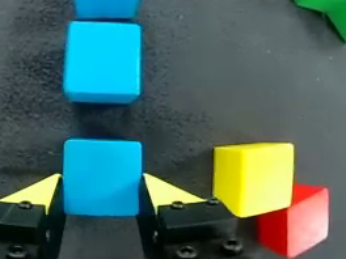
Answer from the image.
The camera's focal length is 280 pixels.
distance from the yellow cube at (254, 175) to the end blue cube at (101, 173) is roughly 6.6 cm
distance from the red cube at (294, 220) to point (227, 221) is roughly 6.9 cm
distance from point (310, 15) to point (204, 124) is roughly 11.8 cm
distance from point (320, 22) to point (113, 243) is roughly 19.8 cm
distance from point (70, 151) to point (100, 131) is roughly 3.3 cm
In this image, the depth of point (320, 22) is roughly 17.6 cm.
